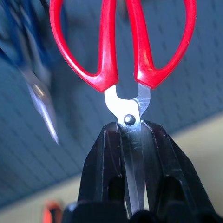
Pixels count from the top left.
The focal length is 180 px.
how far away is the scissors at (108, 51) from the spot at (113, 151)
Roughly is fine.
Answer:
5 centimetres
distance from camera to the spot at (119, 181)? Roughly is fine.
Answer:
6 centimetres
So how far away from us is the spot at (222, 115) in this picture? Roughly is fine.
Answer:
31 centimetres
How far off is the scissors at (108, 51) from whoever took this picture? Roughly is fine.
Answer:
10 centimetres
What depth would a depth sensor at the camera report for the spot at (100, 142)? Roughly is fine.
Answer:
8 centimetres
